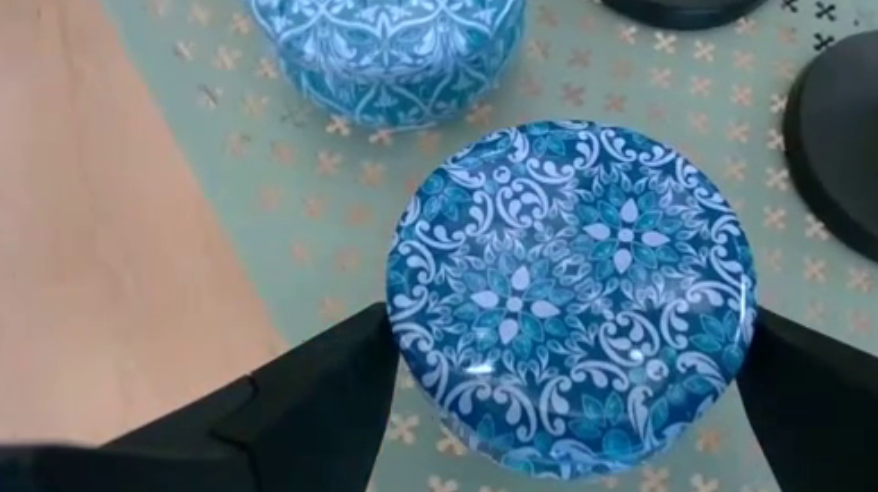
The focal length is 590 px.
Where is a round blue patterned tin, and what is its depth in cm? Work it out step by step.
Location: (574, 267)
Edges: (475, 143), (671, 443)
Span in the image = √((671 − 475)² + (443 − 143)²) = 358 px
True span ≈ 5.6 cm
Distance from the camera = focal length × true span / span in the image = 590 × 5.6 / 358 = 9.2 cm
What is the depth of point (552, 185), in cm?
9.6
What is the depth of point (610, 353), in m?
0.086
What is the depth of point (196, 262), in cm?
26.7
